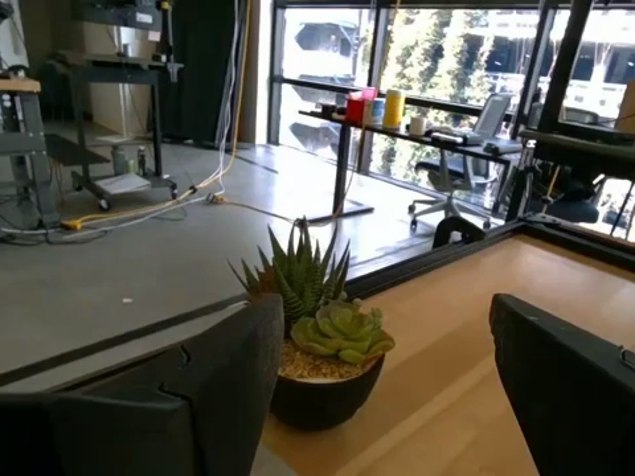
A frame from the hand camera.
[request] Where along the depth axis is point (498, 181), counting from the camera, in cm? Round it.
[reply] approx. 295 centimetres
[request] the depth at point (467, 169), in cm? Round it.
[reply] approx. 290 centimetres
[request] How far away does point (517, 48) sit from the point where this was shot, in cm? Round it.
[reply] approx. 310 centimetres
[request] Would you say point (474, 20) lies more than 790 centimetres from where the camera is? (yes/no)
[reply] no
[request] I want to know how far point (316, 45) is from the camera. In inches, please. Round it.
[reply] approx. 172 inches
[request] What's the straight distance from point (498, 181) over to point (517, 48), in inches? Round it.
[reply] approx. 42 inches
